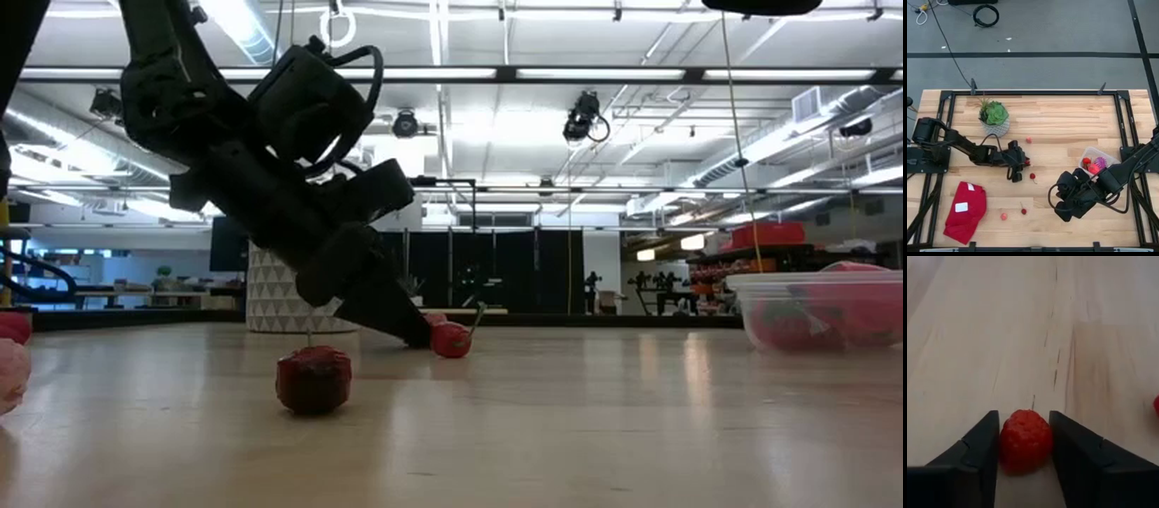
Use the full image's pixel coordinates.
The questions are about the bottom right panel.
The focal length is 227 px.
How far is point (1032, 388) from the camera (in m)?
0.124
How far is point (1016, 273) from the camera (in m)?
0.181
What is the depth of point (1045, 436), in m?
0.094
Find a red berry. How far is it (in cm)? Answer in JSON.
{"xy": [1026, 441], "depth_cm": 9.1}
